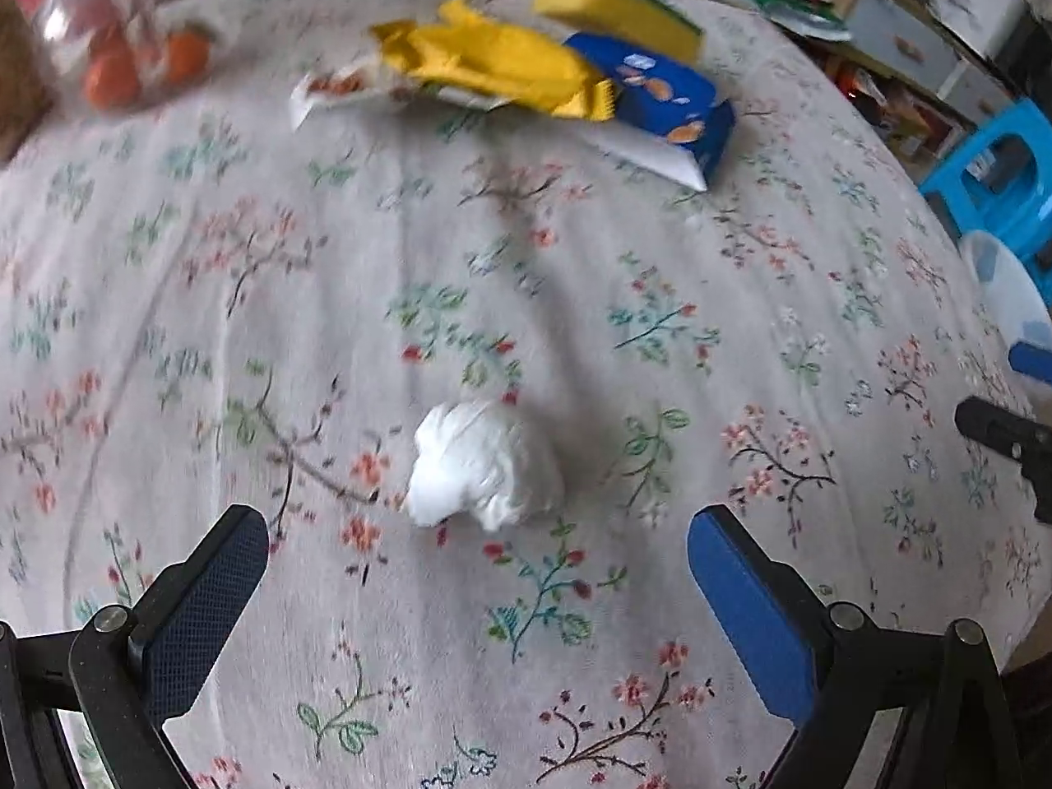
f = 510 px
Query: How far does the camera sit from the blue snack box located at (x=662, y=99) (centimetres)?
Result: That's 21.5 cm.
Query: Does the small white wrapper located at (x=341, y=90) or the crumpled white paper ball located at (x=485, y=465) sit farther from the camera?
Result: The small white wrapper is the farther one.
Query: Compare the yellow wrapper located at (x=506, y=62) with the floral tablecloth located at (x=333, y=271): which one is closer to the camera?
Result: The floral tablecloth is nearer the lens.
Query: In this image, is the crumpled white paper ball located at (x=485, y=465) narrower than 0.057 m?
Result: Yes.
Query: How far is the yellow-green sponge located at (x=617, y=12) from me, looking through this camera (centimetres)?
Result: I'd estimate 20.9 cm.
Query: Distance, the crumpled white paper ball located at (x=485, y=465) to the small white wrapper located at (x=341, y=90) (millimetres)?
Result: Roughly 169 mm in a straight line.
